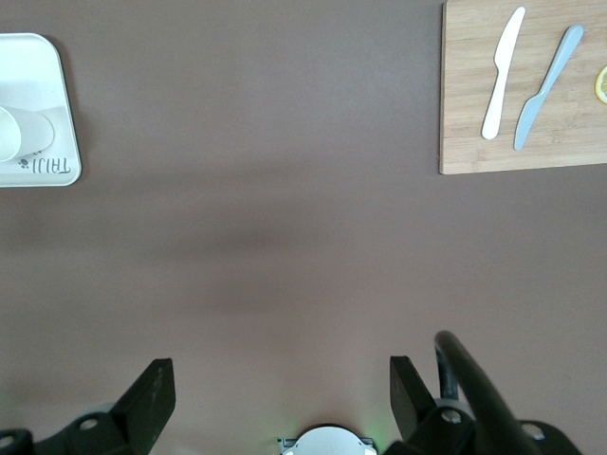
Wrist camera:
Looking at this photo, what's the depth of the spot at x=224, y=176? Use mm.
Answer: 581 mm
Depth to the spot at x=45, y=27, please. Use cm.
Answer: 52.6 cm
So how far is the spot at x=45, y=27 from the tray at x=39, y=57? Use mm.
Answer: 43 mm
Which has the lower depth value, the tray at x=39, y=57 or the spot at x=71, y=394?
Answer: the tray at x=39, y=57
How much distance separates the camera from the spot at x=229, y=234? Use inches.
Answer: 24.0 in
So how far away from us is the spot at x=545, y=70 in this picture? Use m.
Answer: 0.521 m
